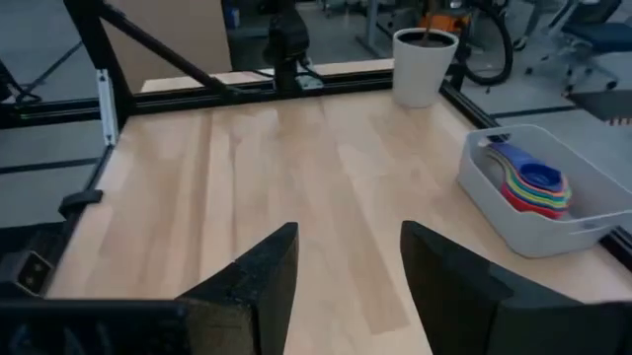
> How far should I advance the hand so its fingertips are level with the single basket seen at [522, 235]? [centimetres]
25.7 cm
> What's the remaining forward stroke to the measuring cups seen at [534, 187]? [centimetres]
29.2 cm
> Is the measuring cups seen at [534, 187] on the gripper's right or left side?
right
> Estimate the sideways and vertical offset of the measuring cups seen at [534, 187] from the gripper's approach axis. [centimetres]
27.6 cm right, 10.1 cm down
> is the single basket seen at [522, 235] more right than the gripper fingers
yep
